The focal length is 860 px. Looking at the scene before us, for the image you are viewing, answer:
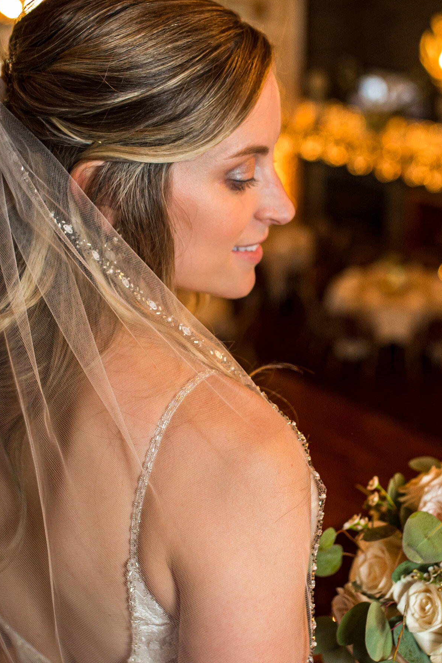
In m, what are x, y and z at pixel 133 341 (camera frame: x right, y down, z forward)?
(-0.11, 0.01, 1.03)

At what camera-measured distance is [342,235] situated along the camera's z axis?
31.1 ft

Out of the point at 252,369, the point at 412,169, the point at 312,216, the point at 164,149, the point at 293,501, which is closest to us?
the point at 293,501

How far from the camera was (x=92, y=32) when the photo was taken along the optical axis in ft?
3.42

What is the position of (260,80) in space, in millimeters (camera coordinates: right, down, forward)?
(50, -315, 1094)

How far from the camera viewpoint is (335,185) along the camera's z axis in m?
10.9

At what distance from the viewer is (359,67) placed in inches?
396

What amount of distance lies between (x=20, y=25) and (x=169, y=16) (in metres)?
0.23

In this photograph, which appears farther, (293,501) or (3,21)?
(3,21)

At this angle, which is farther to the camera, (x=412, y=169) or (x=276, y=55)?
(x=412, y=169)

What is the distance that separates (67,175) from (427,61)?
15.9 feet

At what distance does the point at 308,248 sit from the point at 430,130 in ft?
5.98

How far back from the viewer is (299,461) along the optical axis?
90 centimetres

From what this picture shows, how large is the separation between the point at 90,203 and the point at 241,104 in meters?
0.22

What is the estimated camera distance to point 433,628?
1042mm

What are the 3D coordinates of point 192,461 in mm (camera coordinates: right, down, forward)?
(-30, 137, 903)

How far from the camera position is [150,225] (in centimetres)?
110

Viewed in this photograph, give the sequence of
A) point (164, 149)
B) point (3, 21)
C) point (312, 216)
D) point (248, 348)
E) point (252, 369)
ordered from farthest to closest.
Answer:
point (312, 216) → point (248, 348) → point (3, 21) → point (252, 369) → point (164, 149)

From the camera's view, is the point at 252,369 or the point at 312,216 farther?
the point at 312,216

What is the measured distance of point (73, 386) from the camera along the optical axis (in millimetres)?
1053

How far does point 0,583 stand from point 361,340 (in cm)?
622

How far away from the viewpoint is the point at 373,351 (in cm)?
720

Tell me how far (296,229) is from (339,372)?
7.44 ft
